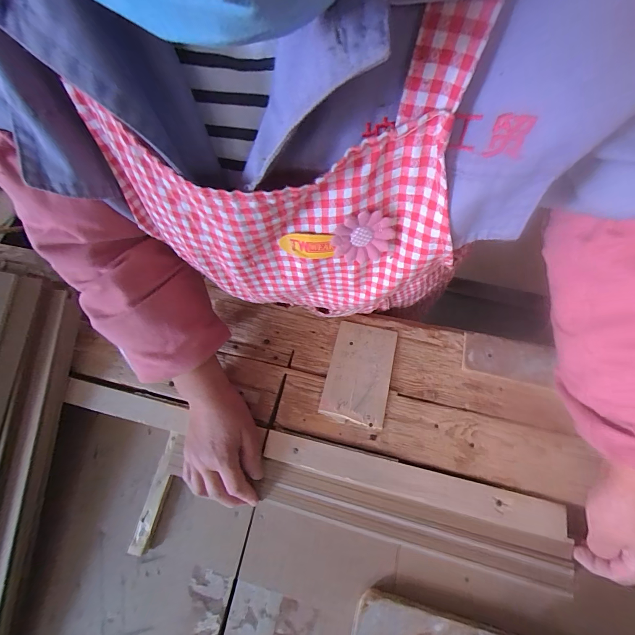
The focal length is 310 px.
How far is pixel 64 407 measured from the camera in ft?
1.347

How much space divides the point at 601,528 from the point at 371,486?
8.35 inches

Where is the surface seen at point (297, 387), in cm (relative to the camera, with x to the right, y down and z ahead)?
(-2.6, 9.1, 40.5)

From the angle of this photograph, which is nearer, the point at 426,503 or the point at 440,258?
the point at 440,258

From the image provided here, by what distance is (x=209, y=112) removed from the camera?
0.183 meters

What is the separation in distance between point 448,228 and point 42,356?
1.613 feet

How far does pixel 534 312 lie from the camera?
963 mm

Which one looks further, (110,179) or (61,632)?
(61,632)

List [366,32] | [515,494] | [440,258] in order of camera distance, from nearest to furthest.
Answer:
[366,32], [440,258], [515,494]

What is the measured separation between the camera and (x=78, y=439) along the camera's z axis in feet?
1.380

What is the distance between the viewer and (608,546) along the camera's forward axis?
0.284 m

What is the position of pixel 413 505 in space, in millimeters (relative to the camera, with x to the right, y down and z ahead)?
(111, 218, 358)

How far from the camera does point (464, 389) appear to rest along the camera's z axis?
0.393 meters

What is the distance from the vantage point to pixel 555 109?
0.126 m

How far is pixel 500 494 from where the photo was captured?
34.4 centimetres

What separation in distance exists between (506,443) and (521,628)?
0.604 feet

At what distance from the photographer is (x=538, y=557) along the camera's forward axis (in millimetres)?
329

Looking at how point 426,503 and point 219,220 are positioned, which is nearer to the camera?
point 219,220

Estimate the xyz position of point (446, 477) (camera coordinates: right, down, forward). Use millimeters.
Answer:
(148, 184, 358)

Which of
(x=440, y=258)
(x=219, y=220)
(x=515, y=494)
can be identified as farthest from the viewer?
(x=515, y=494)

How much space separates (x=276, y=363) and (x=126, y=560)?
0.971 feet

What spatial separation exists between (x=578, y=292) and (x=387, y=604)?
372 mm

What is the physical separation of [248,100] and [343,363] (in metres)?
0.310
